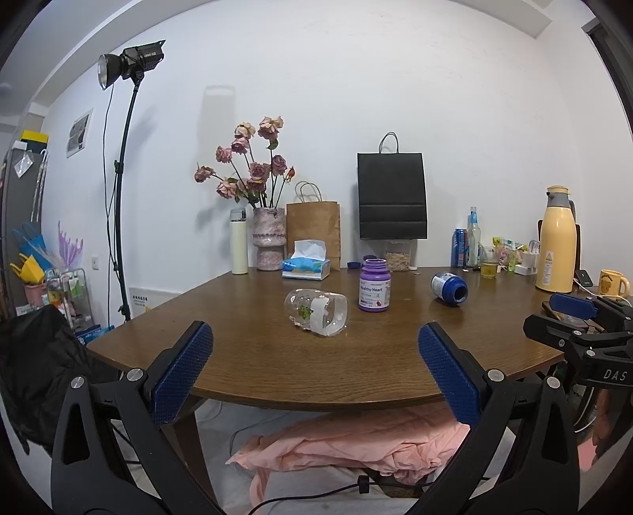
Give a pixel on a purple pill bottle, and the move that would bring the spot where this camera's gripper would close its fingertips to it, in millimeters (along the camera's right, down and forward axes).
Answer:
[374, 285], offset (116, 32, 326)

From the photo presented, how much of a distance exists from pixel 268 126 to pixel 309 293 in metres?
0.544

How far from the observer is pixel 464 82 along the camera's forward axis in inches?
33.30

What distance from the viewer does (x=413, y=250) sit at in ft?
3.199

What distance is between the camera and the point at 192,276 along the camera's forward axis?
1061mm

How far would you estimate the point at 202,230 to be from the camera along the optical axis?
103.2 centimetres

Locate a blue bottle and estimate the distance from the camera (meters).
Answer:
(449, 288), 0.457 meters

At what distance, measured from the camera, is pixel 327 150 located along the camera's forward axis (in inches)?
37.59

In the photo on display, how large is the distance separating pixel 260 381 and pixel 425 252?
91.8 cm

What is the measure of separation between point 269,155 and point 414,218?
635mm

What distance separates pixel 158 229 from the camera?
1046mm

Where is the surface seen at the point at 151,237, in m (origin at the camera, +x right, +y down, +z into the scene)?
(-0.837, -0.072, 1.053)

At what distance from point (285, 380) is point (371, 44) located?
1368 mm

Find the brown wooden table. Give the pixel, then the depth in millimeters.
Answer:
(277,357), 301 millimeters

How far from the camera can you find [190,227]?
1.034 m

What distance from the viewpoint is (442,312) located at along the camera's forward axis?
43.7 centimetres

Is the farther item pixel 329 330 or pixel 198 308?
pixel 198 308

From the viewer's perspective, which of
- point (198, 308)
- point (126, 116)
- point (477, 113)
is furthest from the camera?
point (126, 116)

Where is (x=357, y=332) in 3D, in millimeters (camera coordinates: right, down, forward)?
(70, 131, 377)

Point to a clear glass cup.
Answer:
(317, 312)

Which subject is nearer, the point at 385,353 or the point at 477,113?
the point at 385,353
